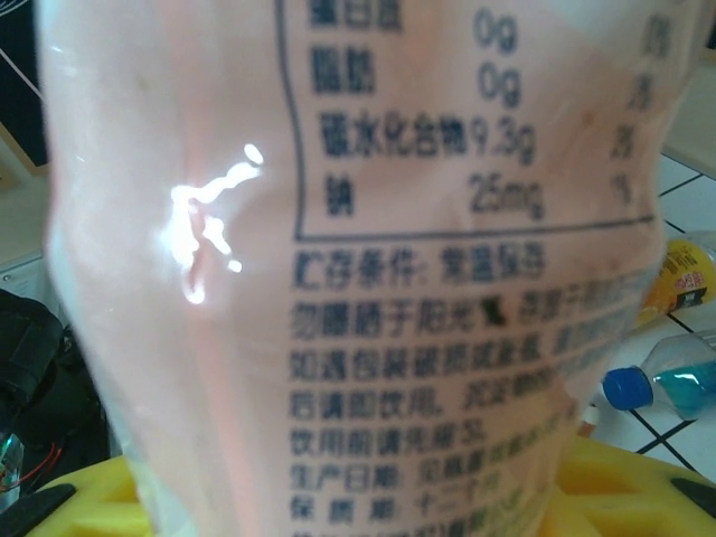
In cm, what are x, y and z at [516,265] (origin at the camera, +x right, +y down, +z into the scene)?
(1.8, -0.1, 4.9)

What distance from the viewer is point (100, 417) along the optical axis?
0.412 meters

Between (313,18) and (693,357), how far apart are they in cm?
38.5

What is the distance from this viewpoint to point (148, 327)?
50 millimetres

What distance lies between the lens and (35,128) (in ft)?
1.752

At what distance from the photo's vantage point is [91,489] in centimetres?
6.3

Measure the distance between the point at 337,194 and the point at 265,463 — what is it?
3.0 cm

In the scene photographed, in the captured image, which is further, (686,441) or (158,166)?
(686,441)

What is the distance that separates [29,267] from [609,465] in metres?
0.723

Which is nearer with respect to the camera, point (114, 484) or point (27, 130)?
point (114, 484)

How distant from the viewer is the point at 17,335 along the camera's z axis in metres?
0.335

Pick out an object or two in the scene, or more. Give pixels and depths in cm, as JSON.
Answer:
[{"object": "pink-labelled bottle", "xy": [358, 280], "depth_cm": 4.6}]

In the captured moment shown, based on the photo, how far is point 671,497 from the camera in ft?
0.187

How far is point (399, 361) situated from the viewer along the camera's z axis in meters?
0.047

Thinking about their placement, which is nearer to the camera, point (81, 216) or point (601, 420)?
point (81, 216)

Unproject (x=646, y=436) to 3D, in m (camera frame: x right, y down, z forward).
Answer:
(0.222, 0.126, 0.337)

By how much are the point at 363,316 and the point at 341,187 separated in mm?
14

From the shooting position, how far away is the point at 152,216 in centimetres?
4.8
